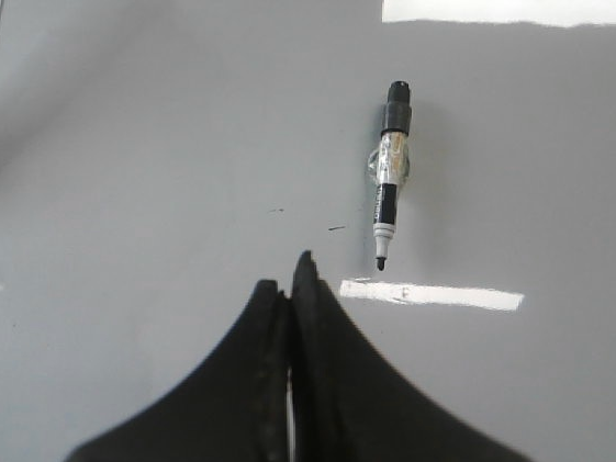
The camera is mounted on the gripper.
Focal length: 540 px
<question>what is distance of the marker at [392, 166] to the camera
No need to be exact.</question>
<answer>14 in</answer>
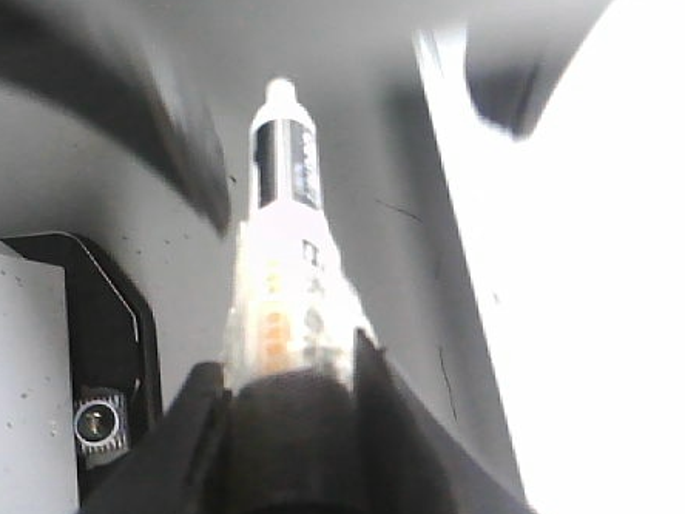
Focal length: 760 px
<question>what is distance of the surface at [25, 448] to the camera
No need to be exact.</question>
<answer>28 in</answer>
